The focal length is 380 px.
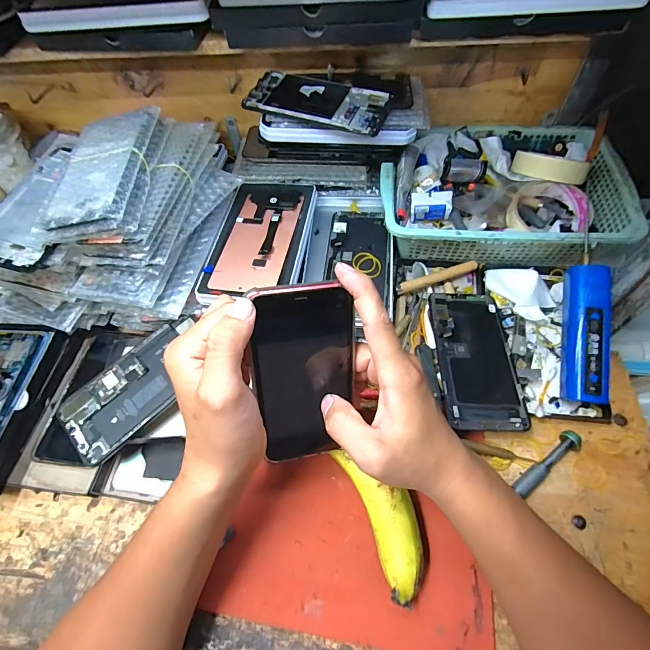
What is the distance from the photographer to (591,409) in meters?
0.358

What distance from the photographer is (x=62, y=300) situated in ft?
1.325

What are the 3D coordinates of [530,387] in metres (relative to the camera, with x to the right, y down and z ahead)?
(0.206, 0.063, 0.379)

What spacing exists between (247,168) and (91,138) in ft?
0.553

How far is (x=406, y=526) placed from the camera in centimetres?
29.2

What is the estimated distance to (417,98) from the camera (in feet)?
1.349

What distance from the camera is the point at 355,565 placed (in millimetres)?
310

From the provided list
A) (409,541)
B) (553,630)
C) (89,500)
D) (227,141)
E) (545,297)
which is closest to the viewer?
(553,630)

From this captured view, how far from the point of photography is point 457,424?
1.108 feet

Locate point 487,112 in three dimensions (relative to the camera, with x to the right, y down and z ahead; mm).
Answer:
(200, -263, 466)

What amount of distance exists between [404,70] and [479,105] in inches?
4.08

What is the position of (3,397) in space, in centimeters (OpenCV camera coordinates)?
(-31.3, 7.0, 36.7)

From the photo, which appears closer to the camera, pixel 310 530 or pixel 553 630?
pixel 553 630

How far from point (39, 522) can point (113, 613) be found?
169 mm

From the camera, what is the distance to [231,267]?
15.72 inches

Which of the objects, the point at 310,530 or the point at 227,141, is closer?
the point at 310,530

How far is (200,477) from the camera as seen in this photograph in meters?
0.238

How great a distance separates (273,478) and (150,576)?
12.6 cm

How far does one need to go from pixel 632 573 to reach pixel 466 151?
45.7 centimetres

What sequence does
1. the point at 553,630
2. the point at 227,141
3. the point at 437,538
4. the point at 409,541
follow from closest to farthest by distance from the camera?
the point at 553,630
the point at 409,541
the point at 437,538
the point at 227,141

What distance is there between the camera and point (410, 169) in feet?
1.512

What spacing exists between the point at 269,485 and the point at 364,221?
31.7 centimetres
